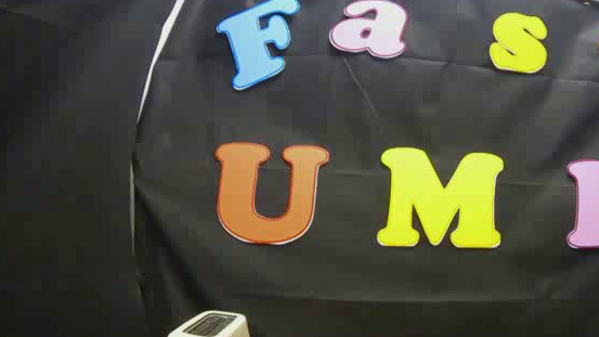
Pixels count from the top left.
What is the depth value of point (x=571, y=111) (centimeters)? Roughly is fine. 71 cm.
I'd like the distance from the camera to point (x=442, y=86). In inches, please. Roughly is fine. 34 in.
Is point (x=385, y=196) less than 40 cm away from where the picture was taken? Nope.
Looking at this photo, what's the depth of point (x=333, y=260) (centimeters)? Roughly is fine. 84 cm.
